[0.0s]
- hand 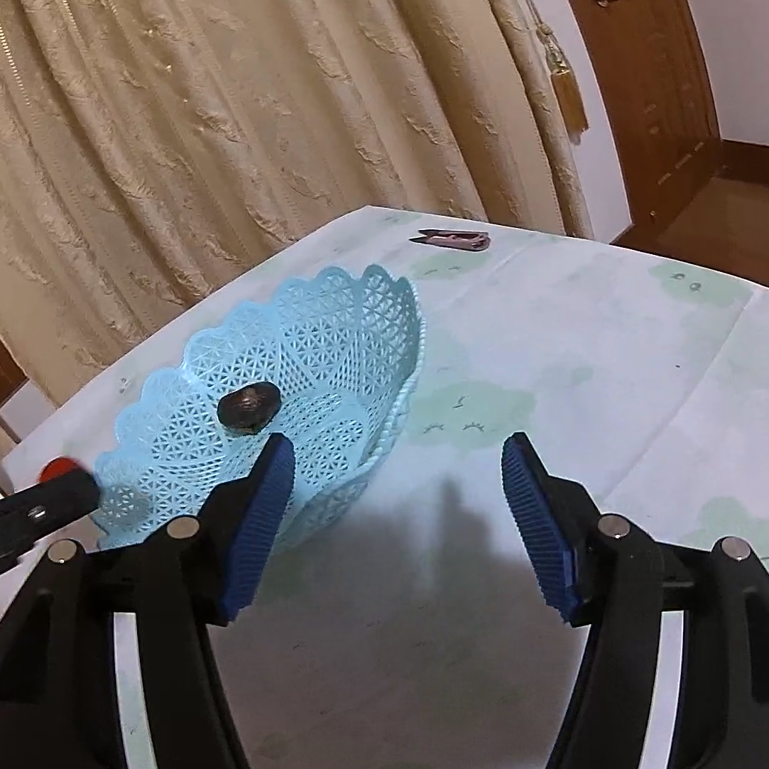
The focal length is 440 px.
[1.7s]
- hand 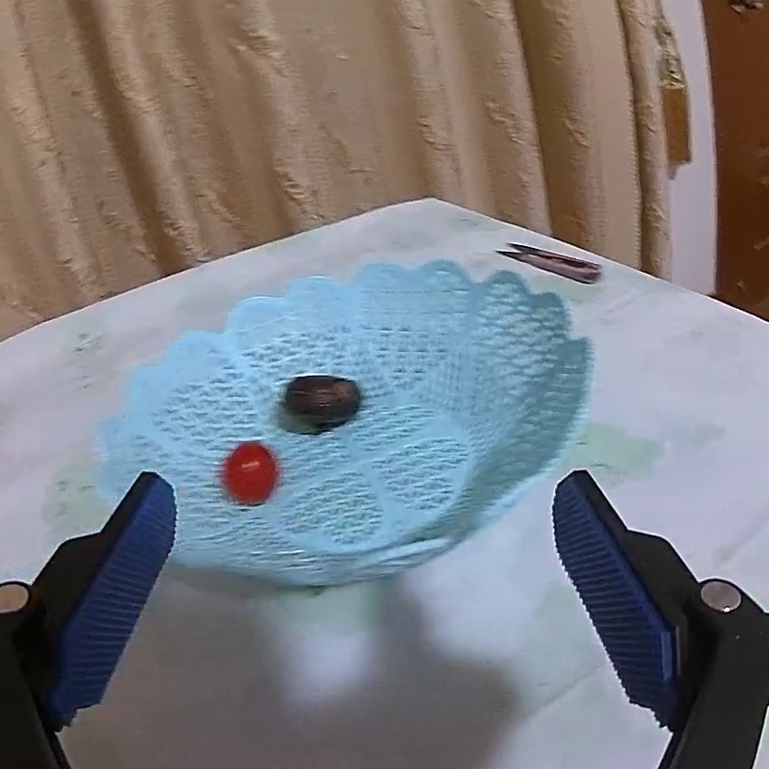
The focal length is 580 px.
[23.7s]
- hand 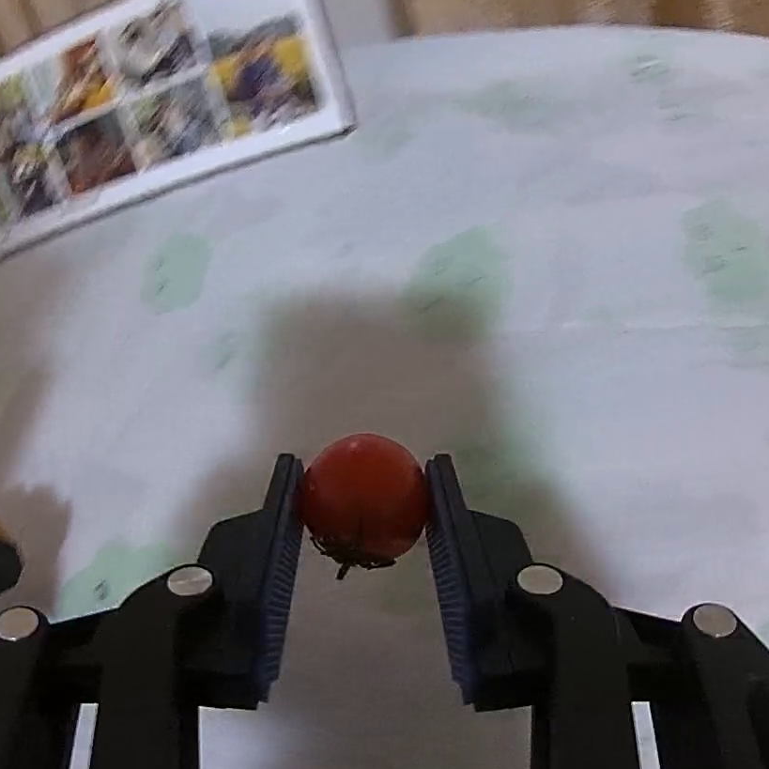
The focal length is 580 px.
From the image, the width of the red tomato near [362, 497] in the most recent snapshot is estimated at 3 cm.
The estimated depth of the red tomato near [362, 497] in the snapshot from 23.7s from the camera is 11 cm.
